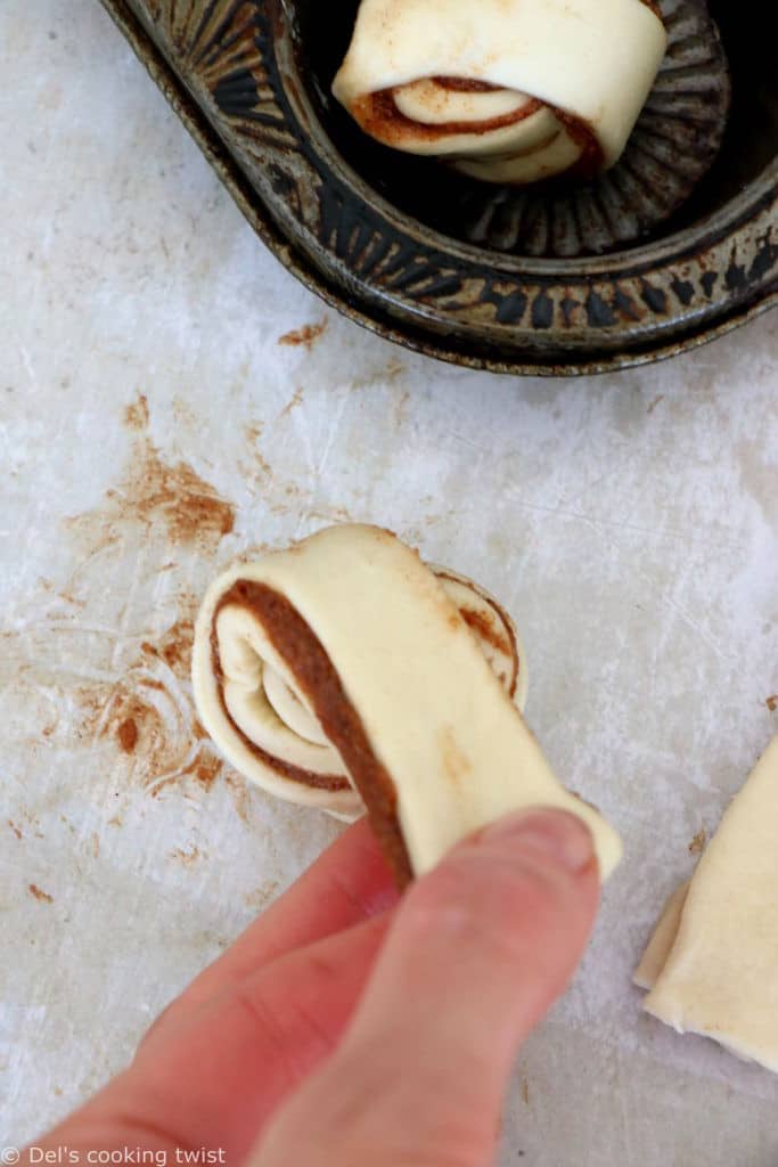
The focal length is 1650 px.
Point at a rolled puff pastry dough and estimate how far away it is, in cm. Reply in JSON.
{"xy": [371, 696], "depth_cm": 20.4}
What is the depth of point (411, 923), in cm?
17.6
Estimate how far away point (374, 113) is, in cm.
24.6
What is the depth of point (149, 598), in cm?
26.8
